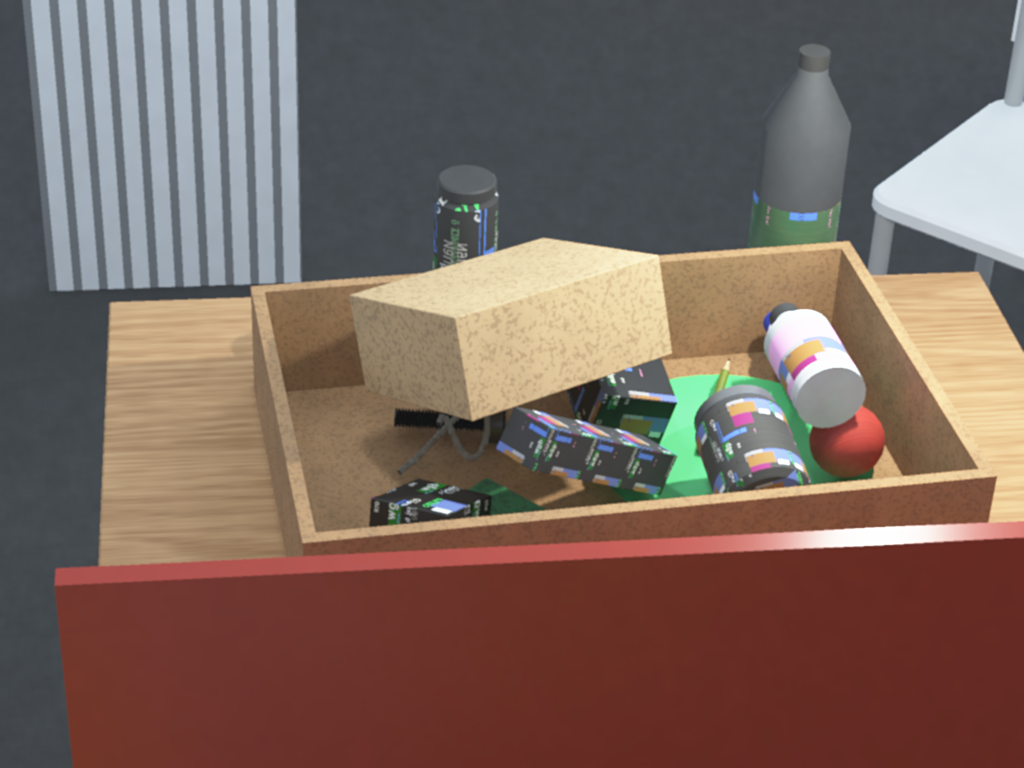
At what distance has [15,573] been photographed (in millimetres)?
3165

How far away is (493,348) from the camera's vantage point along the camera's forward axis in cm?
193.6

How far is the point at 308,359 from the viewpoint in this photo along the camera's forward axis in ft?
7.243

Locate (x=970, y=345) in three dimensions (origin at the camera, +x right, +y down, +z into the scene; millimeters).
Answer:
(474, -40, 2343)

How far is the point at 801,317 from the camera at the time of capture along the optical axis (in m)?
2.102

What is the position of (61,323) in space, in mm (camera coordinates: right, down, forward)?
(-735, -99, 3698)

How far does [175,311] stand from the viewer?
2343mm

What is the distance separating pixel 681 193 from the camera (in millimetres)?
4130

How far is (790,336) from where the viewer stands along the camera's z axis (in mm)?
2085

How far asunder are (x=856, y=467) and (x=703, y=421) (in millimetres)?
154

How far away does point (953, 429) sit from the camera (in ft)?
6.587

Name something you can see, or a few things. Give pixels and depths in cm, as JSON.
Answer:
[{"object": "jar", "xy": [747, 442], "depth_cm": 199.7}, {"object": "bottle", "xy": [813, 366], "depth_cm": 203.9}]

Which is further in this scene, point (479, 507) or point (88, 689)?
point (479, 507)

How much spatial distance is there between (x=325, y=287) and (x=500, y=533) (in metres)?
0.399

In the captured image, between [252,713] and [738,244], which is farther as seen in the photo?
[738,244]

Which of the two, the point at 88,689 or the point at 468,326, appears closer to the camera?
the point at 88,689

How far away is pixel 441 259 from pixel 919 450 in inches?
20.97

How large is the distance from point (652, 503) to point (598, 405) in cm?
21.3
